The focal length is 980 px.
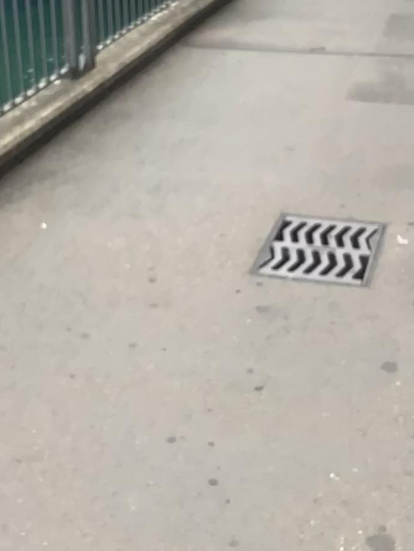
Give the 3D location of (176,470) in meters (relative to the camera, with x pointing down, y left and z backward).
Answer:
(0.48, 0.08, -2.42)

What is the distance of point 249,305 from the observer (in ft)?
10.5

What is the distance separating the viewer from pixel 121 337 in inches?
118

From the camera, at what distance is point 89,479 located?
2.38 m

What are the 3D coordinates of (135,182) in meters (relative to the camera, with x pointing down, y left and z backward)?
(-0.40, 0.31, -4.17)

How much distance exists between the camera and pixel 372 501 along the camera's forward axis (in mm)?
2302

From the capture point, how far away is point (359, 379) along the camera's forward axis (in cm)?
279

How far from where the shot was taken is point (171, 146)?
180 inches

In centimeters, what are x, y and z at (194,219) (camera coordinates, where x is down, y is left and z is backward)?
(-22, 5, -383)

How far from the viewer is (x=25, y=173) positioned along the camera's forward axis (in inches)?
169

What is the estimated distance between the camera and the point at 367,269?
3.44 m

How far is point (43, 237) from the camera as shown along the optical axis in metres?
3.68
